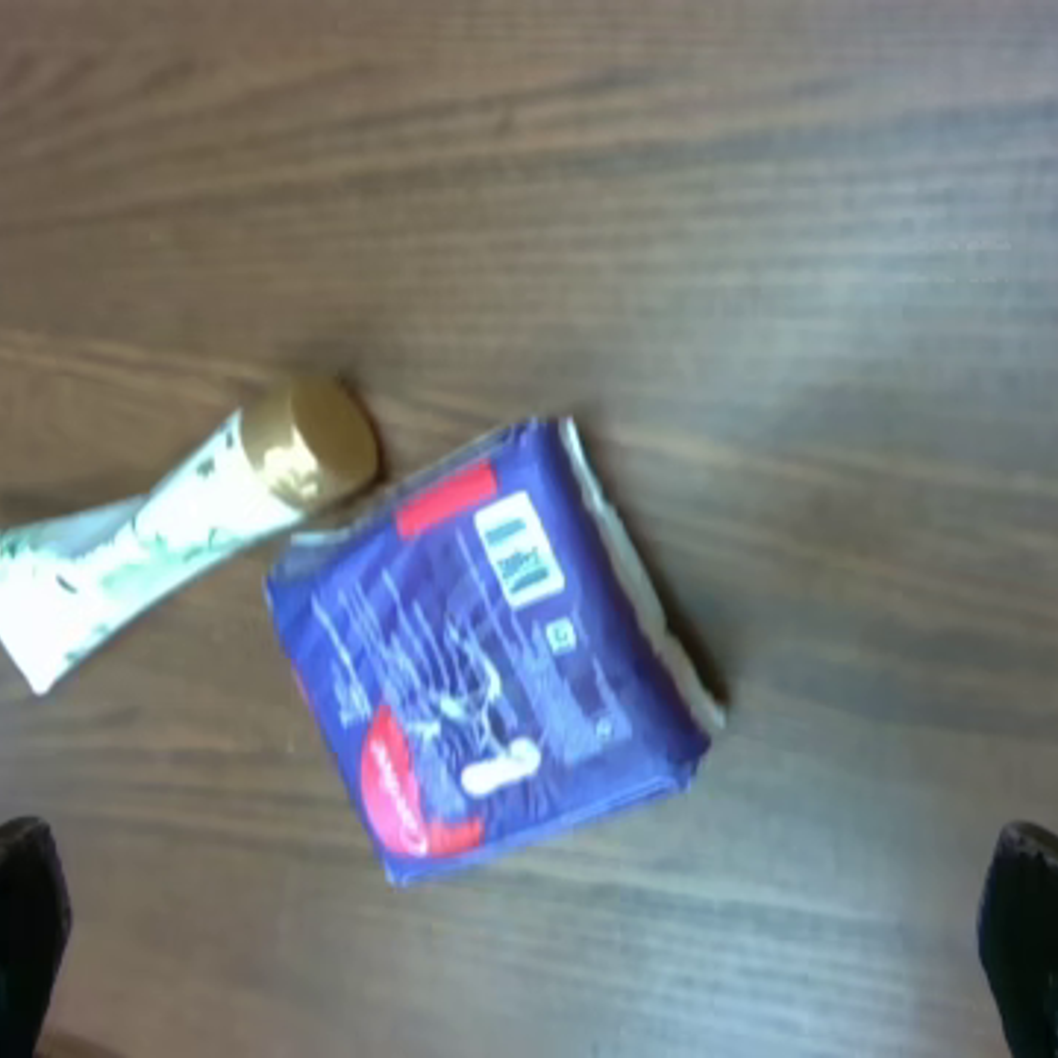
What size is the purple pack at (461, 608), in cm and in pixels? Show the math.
Physical size ≈ 12.3 cm
Endpoints: (402, 489), (569, 823)
Size in the image = √((569 − 402)² + (823 − 489)²) = 373 px
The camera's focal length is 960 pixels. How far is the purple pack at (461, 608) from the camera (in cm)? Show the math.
Distance = focal length × physical size / size in the image = 960 × 12.3 / 373 = 31.7 cm
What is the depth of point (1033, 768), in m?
0.316
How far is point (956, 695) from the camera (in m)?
0.321
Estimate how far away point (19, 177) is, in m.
0.422
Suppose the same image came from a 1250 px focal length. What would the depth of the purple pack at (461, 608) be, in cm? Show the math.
Distance = focal length × physical size / size in the image = 1250 × 12.3 / 373 = 41.2 cm
